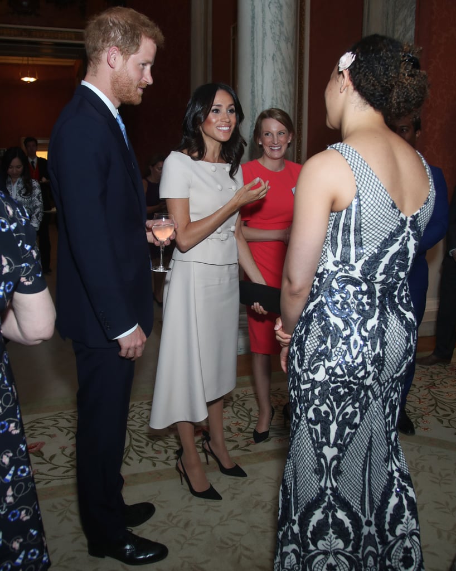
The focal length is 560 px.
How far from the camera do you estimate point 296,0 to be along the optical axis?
5.49 m

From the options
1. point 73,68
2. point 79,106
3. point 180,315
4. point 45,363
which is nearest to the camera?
point 79,106

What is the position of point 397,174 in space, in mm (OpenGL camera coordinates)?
(459, 300, -1518)

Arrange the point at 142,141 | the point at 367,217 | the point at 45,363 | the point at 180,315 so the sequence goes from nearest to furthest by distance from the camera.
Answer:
the point at 367,217 < the point at 180,315 < the point at 45,363 < the point at 142,141

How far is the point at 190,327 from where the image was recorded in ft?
8.14

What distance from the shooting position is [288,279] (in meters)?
1.63

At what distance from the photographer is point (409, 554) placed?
169 cm

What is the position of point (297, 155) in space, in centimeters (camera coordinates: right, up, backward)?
(72, 134, -577)

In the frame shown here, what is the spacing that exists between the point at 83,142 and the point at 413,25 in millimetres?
4298

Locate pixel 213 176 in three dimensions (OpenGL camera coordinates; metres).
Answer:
(-0.07, 0.49, -2.50)

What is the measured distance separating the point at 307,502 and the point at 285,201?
1.85 meters

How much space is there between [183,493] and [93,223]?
4.96 feet

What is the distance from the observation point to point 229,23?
23.4ft

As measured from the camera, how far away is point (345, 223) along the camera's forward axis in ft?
4.92

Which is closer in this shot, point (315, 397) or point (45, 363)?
point (315, 397)

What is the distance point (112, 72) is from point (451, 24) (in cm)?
416

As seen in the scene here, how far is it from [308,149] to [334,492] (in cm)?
469

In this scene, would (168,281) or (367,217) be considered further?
(168,281)

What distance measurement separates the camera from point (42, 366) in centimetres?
442

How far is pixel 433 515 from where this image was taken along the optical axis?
250 cm

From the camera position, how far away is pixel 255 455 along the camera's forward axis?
9.89 feet

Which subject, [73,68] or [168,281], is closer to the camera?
[168,281]

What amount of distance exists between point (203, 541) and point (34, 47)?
11.9m
